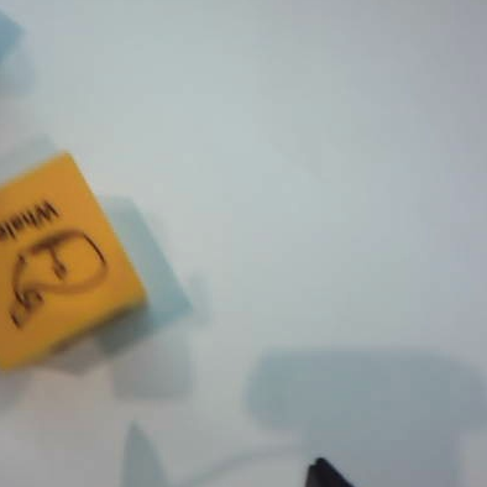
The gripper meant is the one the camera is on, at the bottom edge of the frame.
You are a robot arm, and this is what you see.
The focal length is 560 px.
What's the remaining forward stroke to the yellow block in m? about 0.082 m
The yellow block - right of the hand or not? no
